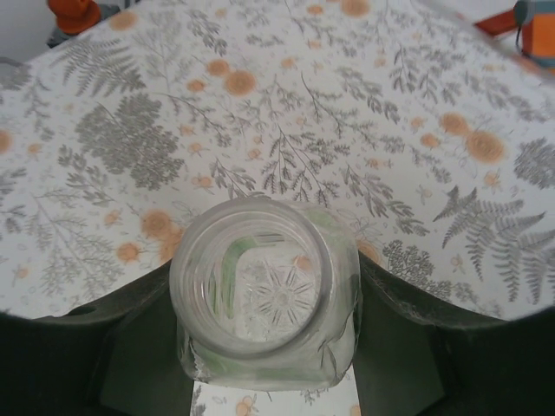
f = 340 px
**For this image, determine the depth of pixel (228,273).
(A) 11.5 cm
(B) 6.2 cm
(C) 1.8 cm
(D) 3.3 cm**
A

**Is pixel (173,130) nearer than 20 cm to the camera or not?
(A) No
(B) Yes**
A

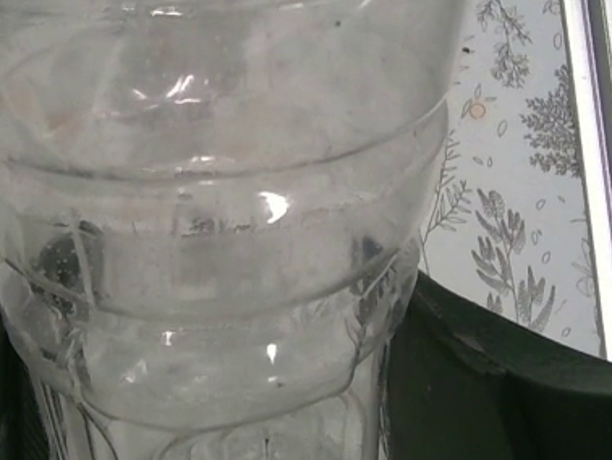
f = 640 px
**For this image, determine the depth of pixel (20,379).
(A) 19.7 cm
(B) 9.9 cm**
B

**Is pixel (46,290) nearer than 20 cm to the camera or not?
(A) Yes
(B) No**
A

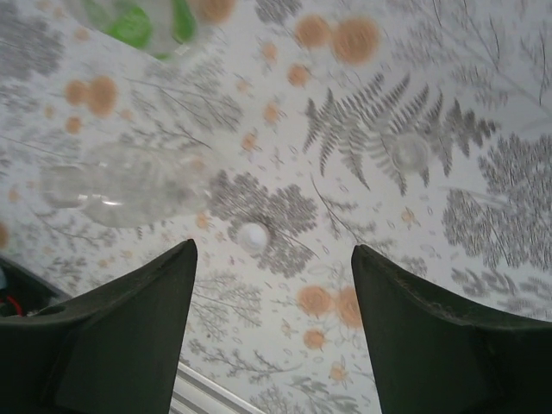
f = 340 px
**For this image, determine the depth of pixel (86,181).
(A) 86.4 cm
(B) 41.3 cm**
B

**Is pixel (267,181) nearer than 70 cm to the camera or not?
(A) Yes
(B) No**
A

